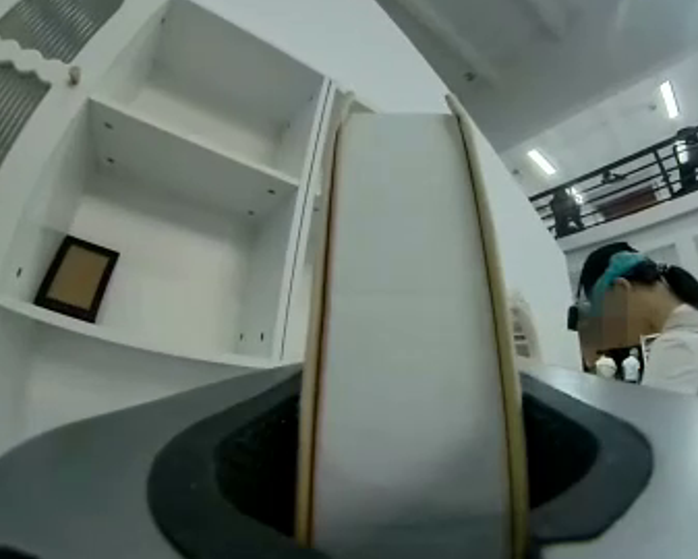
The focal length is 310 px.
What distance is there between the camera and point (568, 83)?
12.563ft

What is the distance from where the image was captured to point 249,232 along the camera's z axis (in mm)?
735

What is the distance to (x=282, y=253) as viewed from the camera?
1.817 ft

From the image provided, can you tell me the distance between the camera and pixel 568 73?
3.722 meters

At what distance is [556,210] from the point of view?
436.2 cm

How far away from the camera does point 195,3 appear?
46.8 cm

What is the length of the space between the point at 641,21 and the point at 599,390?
6220 mm

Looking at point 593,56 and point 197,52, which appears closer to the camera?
point 197,52

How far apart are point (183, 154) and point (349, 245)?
1.758 feet

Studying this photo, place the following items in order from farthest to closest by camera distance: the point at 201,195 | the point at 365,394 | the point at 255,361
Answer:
the point at 201,195
the point at 255,361
the point at 365,394

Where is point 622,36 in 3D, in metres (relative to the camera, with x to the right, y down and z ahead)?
(4.273, -3.661, 2.812)

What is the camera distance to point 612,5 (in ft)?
8.182

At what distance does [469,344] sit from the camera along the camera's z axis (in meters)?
0.084

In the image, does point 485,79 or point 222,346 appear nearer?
point 222,346

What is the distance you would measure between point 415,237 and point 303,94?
0.764m

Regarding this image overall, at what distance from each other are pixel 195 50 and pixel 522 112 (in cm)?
579.6

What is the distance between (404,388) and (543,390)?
4.1 cm

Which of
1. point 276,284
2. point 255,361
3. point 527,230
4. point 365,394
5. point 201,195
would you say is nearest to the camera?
point 365,394

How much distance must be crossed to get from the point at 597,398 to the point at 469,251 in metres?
0.056

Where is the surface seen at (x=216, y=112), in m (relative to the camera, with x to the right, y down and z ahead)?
(-0.362, -0.421, 0.726)

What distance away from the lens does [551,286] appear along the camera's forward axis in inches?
71.88

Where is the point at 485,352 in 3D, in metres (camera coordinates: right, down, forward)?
(0.037, 0.022, 0.083)

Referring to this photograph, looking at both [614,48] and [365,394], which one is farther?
[614,48]
